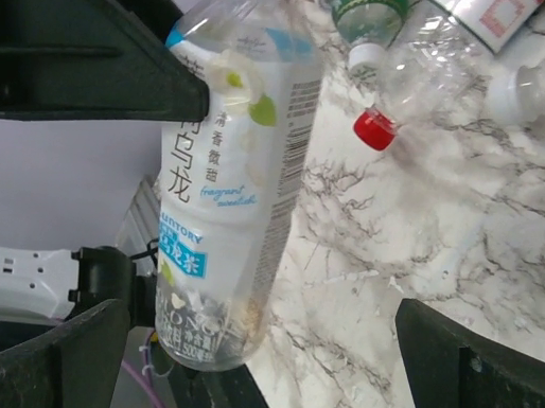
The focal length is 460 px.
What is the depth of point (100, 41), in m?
0.163
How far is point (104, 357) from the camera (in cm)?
13.0
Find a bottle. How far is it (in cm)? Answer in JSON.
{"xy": [231, 155], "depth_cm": 17.9}
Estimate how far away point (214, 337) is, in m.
0.235
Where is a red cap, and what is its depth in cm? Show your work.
Pixel: (374, 128)
Edge pixels: (359, 117), (391, 141)
Apparent span = √((391 - 359)² + (141 - 117)²) = 40 px
Physical span ≈ 3.0 cm
Depth = focal length · physical span / apparent span = 460 · 3.0 / 40 = 34.5 cm
